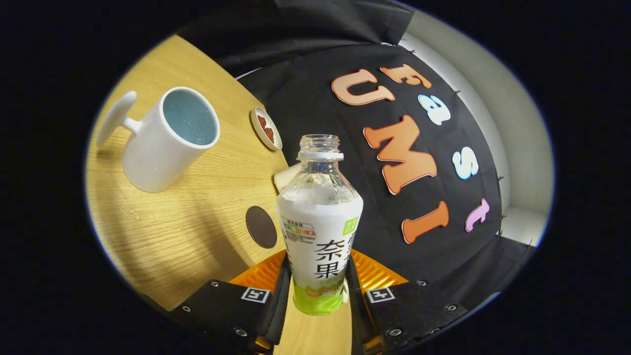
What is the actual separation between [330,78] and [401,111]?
15.95 inches

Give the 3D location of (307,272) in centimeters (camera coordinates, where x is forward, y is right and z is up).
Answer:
(9.9, -0.8, -7.3)

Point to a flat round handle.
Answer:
(117, 116)

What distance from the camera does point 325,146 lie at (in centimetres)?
9.1

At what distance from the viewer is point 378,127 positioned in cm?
62.2

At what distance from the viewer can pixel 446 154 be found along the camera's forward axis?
1.967 ft

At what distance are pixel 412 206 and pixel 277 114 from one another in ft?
2.512

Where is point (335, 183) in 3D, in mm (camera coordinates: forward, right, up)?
(92, 9, 0)

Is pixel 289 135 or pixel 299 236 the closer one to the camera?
pixel 299 236

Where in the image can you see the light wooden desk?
(196, 217)

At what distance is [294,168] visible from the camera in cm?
40.3

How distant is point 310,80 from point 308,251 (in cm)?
88.0

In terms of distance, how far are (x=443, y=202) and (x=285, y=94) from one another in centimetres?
97.1

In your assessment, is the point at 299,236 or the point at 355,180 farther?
the point at 355,180

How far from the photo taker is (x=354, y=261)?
0.114 m

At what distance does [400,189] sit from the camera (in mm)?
605

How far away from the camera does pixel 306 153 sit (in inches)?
3.55

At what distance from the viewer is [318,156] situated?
0.291 feet

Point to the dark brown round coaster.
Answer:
[261, 227]
